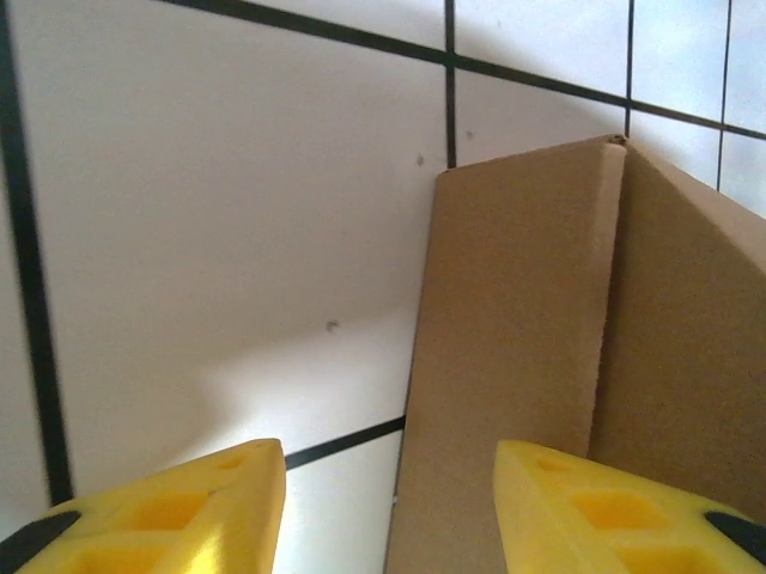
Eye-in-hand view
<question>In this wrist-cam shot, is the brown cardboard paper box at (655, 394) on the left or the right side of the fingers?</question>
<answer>right</answer>
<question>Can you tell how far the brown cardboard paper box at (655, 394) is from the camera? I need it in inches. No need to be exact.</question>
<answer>3</answer>
